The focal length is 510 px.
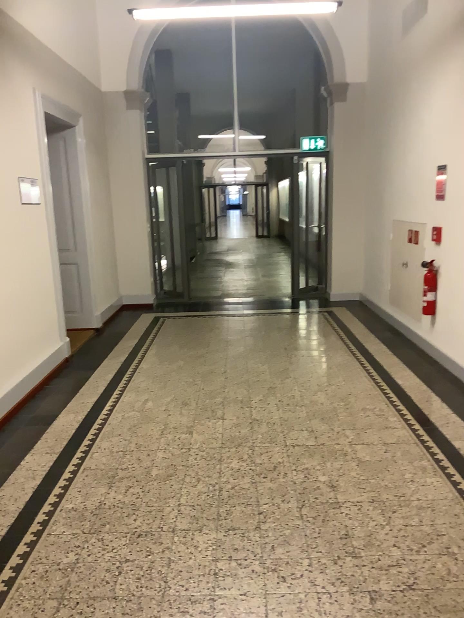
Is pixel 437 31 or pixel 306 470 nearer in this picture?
pixel 306 470

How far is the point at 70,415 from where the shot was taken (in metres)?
3.69

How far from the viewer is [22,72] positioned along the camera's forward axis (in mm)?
4191

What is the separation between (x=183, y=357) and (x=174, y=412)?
1.27 m

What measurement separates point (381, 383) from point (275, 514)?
193 centimetres

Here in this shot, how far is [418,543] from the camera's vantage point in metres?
2.25

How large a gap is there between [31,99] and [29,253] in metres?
1.32

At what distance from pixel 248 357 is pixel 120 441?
1.88 m

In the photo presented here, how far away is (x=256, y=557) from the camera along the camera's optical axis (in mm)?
2199

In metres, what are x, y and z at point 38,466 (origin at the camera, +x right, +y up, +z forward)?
(-1.12, -0.96, 3.00)

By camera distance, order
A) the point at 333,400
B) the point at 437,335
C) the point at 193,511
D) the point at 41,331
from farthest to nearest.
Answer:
the point at 437,335
the point at 41,331
the point at 333,400
the point at 193,511

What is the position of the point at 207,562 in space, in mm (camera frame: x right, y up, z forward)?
(-98, -1107, 2180)

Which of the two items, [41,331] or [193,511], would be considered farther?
[41,331]

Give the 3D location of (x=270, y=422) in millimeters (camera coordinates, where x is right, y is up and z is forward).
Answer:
(271, -824, 3510)

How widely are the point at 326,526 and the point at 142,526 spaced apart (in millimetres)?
860

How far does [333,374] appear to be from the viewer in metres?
4.37

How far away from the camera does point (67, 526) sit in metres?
2.44

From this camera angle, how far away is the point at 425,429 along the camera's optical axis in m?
3.31

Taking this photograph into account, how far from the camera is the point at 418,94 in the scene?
493 cm

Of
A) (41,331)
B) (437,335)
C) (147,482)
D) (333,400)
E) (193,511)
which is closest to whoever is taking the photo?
(193,511)

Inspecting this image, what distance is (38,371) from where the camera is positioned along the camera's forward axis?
431 cm

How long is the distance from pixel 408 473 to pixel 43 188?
3684 mm
